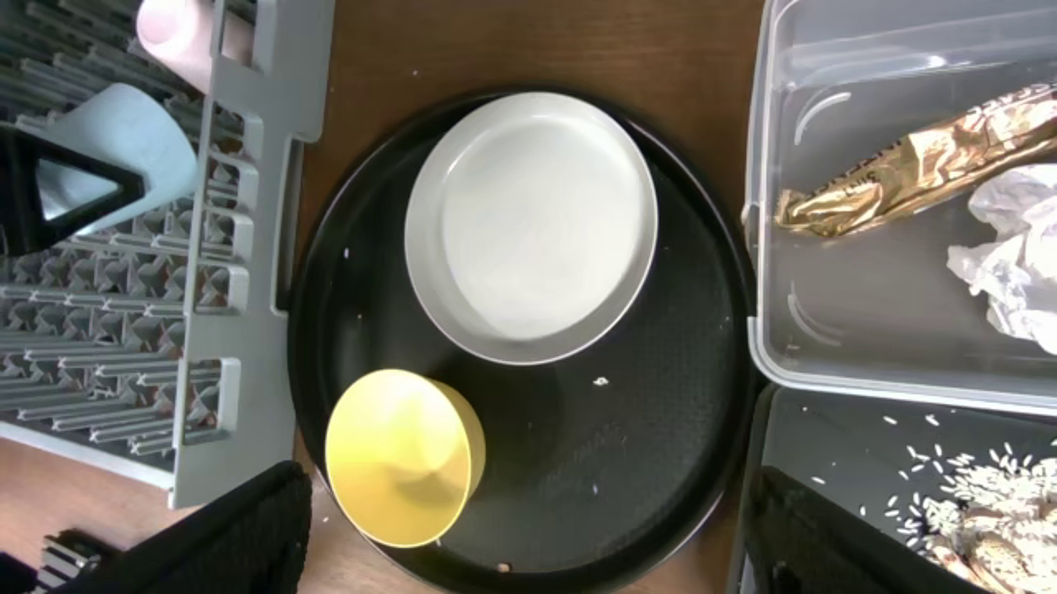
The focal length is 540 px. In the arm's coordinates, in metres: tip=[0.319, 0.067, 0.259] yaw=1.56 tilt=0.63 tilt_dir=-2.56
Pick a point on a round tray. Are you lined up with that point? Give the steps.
Round tray: pixel (615, 423)
Where the gripper would land if lowered vertically: (682, 383)
Offset right in the picture ≈ -0.044 m
Offset up in the picture ≈ -0.027 m
Picture right, in the arm's axes = (cos(yaw), sin(yaw)) = (cos(1.56), sin(1.56)) = (0.011, 1.000)
Picture up, in the arm's axes = (-sin(yaw), cos(yaw)) = (-1.000, 0.011)
Move = offset right × picture right + offset up × picture up = -0.044 × (0.011, 1.000) + (-0.027) × (-1.000, 0.011) = (0.027, -0.044) m
Target = tip + move = (0.319, 0.067) + (0.027, -0.044) = (0.346, 0.023) m
Length of the move = √(0.027² + (-0.044)²) = 0.052 m
Lined up (within 0.02 m)? 0.052 ≥ 0.02, so no
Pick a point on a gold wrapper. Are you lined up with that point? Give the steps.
Gold wrapper: pixel (955, 154)
Where the gripper would land if lowered vertically: (682, 383)
Offset right in the picture ≈ 0.141 m
Offset up in the picture ≈ 0.124 m
Picture right, in the arm's axes = (cos(yaw), sin(yaw)) = (cos(1.56), sin(1.56)) = (0.011, 1.000)
Picture up, in the arm's axes = (-sin(yaw), cos(yaw)) = (-1.000, 0.011)
Move = offset right × picture right + offset up × picture up = 0.141 × (0.011, 1.000) + 0.124 × (-1.000, 0.011) = (-0.122, 0.142) m
Target = tip + move = (0.319, 0.067) + (-0.122, 0.142) = (0.197, 0.209) m
Length of the move = √((-0.122)² + 0.142²) = 0.187 m
Lined up (within 0.02 m)? 0.187 ≥ 0.02, so no
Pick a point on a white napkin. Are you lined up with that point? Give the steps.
White napkin: pixel (1008, 269)
Where the gripper would land if lowered vertically: (682, 383)
Offset right in the picture ≈ 0.149 m
Offset up in the picture ≈ 0.060 m
Picture right, in the arm's axes = (cos(yaw), sin(yaw)) = (cos(1.56), sin(1.56)) = (0.011, 1.000)
Picture up, in the arm's axes = (-sin(yaw), cos(yaw)) = (-1.000, 0.011)
Move = offset right × picture right + offset up × picture up = 0.149 × (0.011, 1.000) + 0.060 × (-1.000, 0.011) = (-0.058, 0.150) m
Target = tip + move = (0.319, 0.067) + (-0.058, 0.150) = (0.261, 0.217) m
Length of the move = √((-0.058)² + 0.150²) = 0.161 m
Lined up (within 0.02 m)? 0.161 ≥ 0.02, so no
